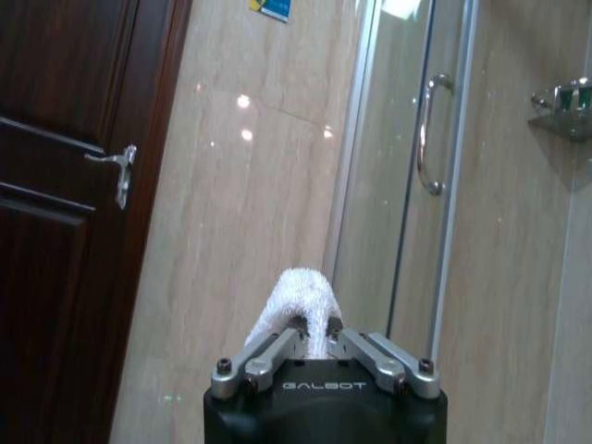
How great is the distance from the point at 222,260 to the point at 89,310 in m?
0.421

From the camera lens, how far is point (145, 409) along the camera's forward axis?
803 millimetres

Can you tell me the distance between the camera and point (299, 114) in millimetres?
919

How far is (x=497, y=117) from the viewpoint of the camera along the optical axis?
1.056 m

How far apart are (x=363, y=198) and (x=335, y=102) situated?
24.5cm

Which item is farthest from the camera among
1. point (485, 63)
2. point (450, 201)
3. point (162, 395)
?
point (485, 63)

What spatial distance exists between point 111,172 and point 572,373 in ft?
5.117

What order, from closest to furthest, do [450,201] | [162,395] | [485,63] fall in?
[450,201]
[162,395]
[485,63]

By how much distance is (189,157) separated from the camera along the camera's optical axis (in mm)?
854

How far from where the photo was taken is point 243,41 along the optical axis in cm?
89.6

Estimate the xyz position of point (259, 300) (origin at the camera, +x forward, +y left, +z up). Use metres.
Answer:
(0.871, 0.120, -0.158)

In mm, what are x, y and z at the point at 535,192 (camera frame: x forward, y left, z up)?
(1074, -846, 95)

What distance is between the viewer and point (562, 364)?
1.025 metres

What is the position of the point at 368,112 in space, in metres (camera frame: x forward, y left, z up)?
(0.937, -0.213, 0.272)

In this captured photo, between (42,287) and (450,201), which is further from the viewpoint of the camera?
(42,287)

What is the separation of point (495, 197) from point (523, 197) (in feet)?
0.380

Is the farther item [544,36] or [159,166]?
[544,36]

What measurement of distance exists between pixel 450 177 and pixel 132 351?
0.830 meters

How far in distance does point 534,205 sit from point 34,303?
1641 mm

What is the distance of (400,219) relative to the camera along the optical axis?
1.780 feet

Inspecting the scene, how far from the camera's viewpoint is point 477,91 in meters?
1.036

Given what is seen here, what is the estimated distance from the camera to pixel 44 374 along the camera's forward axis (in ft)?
2.806

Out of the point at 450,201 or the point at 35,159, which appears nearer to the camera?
the point at 450,201
